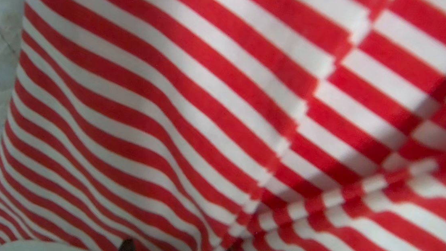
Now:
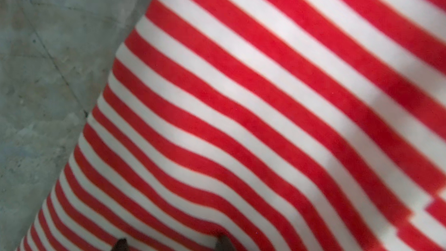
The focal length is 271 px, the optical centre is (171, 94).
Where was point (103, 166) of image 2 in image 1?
[48, 124]
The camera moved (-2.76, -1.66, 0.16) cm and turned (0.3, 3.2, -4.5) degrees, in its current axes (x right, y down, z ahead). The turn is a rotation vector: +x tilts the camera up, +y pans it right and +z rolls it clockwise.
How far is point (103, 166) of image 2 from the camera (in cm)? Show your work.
In image 1: (48, 124)
Lens distortion: small, but non-square pixels can throw off triangulation
Estimated depth: about 9.6 cm
